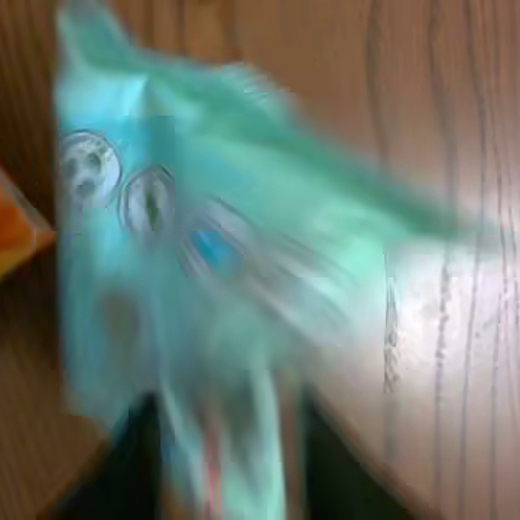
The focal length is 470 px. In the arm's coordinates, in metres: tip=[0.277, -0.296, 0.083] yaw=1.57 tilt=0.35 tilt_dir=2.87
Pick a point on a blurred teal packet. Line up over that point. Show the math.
Blurred teal packet: pixel (194, 247)
Going straight down, the gripper lands at: (195, 329)
Error right in the image ≈ 0.000 m
Error up in the image ≈ 0.031 m
Image right, in the arm's axes = (cos(yaw), sin(yaw)) = (cos(1.57), sin(1.57)) = (0.001, 1.000)
Image up, in the arm's axes = (-sin(yaw), cos(yaw)) = (-1.000, 0.001)
Move = error right · image right + error up · image up = 0.000 · (0.001, 1.000) + 0.031 · (-1.000, 0.001) = (-0.031, 0.000) m
Target = tip + move = (0.277, -0.296) + (-0.031, 0.000) = (0.246, -0.296) m
Length of the move = √((-0.031)² + 0.000²) = 0.031 m
Lined up to begin with (within 0.02 m)? 0.031 ≥ 0.02, so no
